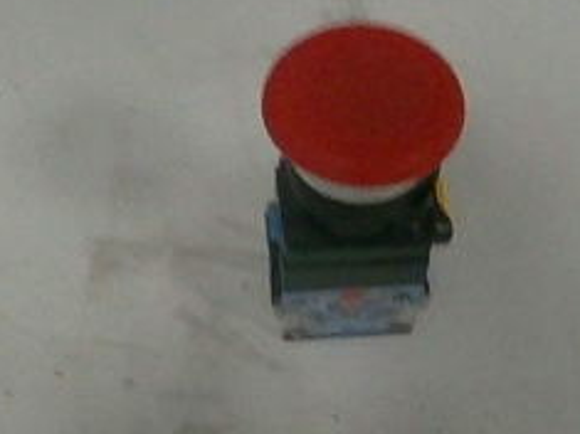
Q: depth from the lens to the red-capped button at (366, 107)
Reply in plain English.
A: The red-capped button at (366, 107) sits 182 mm from the camera.
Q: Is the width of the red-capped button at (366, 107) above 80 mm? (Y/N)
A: N.
